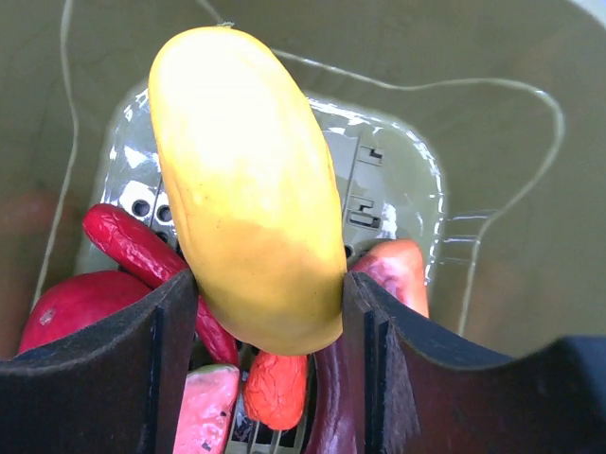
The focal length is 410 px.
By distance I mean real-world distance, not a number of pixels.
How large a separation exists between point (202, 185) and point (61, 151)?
129 millimetres

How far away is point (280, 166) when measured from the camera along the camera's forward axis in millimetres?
122

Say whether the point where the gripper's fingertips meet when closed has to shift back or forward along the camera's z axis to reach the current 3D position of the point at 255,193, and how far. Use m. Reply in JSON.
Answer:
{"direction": "back", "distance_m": 0.028}

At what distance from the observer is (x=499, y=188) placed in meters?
0.254

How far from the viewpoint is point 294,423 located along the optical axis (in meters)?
0.247

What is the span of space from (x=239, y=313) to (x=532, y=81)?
18.0 cm

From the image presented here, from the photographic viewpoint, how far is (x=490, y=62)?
20.8 centimetres

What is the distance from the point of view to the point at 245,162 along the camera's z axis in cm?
11.9

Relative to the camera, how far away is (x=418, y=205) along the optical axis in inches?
11.95

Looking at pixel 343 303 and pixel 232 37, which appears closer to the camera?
pixel 232 37

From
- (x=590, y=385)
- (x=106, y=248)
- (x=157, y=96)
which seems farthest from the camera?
(x=106, y=248)

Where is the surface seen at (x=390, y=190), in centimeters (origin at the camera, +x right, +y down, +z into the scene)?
(6.3, -2.6, 29.9)

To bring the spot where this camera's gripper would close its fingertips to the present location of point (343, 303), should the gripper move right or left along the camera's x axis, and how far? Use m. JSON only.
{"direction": "right", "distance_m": 0.026}

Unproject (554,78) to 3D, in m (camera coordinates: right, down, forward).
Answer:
(0.118, -0.070, 0.194)

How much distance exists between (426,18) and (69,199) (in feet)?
0.678

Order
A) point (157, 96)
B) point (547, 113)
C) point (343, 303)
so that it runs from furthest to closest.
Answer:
point (547, 113)
point (343, 303)
point (157, 96)

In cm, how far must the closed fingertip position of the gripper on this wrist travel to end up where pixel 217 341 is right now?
11.7

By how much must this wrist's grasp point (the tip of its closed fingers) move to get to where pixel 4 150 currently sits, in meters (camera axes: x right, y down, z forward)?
(-0.106, -0.049, 0.009)

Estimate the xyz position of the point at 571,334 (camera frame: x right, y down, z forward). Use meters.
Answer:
(0.128, 0.051, 0.196)

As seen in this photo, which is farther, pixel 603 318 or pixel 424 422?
pixel 603 318

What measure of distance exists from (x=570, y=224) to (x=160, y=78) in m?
0.199

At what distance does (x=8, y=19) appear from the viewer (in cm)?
14.0

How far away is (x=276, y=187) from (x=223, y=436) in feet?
0.579

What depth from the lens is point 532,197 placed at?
0.755ft

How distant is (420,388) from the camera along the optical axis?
6.3 cm

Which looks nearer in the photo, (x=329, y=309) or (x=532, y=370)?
(x=532, y=370)

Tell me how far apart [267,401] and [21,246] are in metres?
0.154
